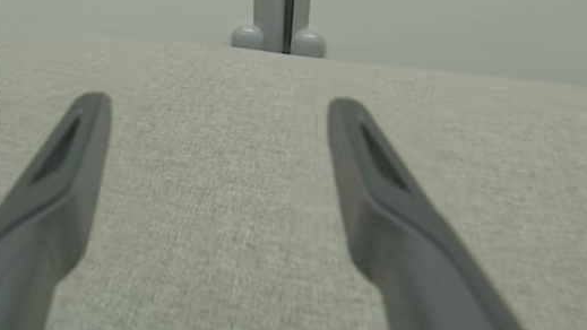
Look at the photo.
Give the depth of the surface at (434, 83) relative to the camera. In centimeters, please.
32.1
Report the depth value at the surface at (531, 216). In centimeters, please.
22.9
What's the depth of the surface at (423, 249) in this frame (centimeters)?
7.9
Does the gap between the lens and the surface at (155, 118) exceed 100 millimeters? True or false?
true
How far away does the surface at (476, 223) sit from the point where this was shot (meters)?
0.223
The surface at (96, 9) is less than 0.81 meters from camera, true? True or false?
true
